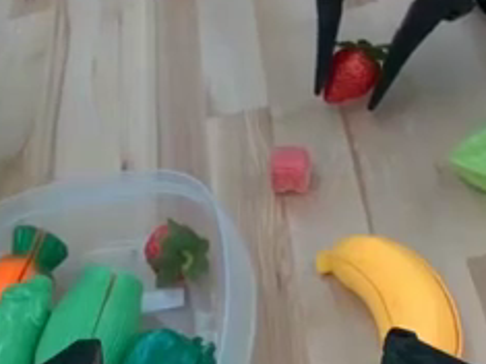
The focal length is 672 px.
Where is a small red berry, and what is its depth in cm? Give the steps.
Location: (176, 251)
Edge pixels: (150, 264), (204, 237)
Size in pixels = sqrt((204 - 150)^2 + (264 - 237)^2) = 60 px
Physical size: about 3.2 cm
Distance from the camera = focal length * physical size / size in pixels = 672 * 3.2 / 60 = 35.8 cm
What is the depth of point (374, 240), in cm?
33.7
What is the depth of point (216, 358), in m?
0.307
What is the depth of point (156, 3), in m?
0.557
